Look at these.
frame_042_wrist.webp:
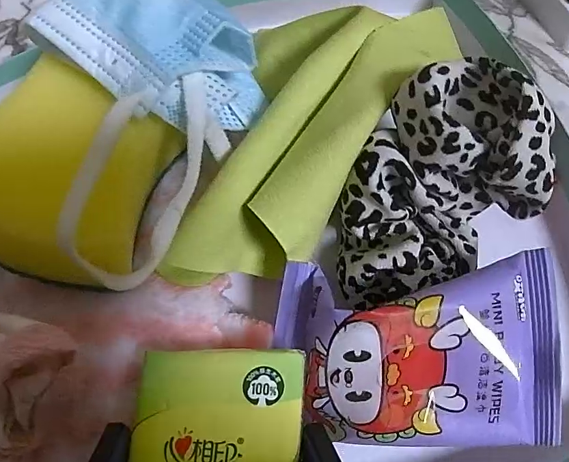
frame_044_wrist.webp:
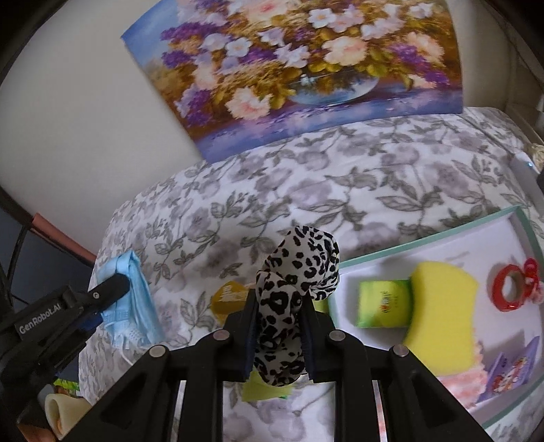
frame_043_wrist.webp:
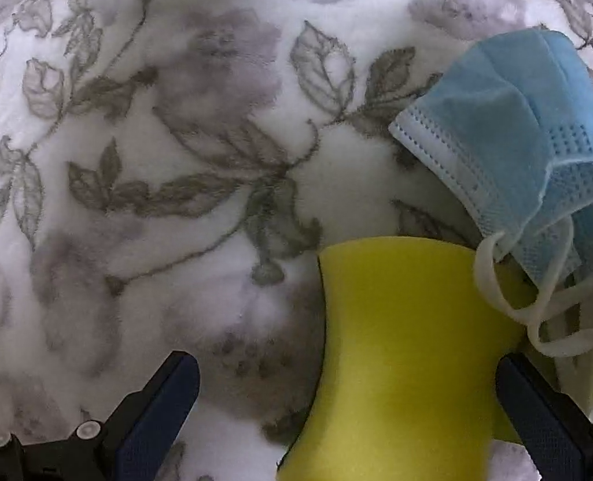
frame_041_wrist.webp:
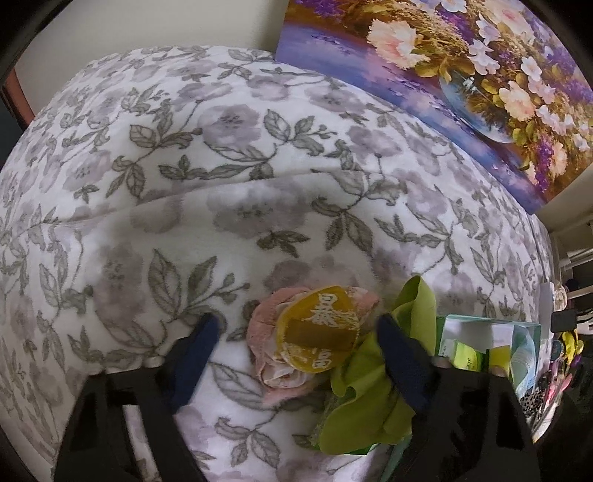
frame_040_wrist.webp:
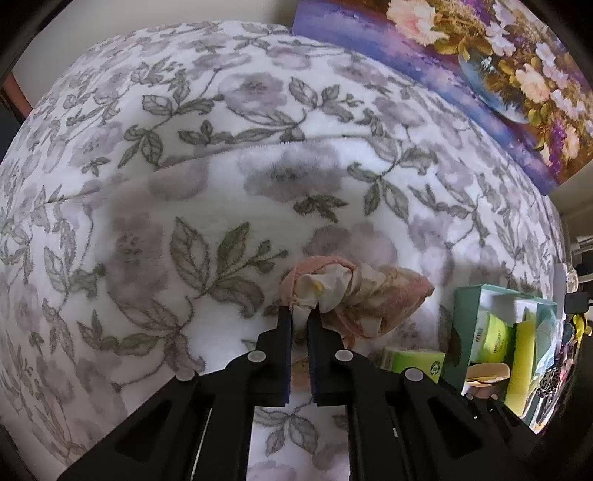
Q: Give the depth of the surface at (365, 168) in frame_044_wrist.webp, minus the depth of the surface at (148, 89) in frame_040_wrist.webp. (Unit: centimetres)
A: 12.9 cm.
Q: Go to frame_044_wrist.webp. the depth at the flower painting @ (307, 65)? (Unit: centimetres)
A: ~28.2 cm.
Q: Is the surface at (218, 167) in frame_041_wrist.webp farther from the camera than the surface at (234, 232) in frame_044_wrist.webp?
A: No.
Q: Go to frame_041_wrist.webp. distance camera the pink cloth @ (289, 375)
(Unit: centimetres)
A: ~12.5 cm.
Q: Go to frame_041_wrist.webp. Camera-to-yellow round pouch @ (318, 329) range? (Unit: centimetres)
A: ~11.5 cm.
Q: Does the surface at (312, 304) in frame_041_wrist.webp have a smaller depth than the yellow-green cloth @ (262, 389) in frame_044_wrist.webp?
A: Yes.
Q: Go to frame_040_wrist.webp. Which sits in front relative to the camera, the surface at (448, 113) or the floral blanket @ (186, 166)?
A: The floral blanket @ (186, 166).
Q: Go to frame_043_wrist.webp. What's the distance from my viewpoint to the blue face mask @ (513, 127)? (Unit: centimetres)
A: ~7.7 cm.
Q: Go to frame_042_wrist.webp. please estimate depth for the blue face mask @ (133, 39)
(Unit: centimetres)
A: ~11.3 cm.
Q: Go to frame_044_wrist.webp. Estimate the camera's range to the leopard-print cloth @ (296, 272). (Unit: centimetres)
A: ~9.8 cm.
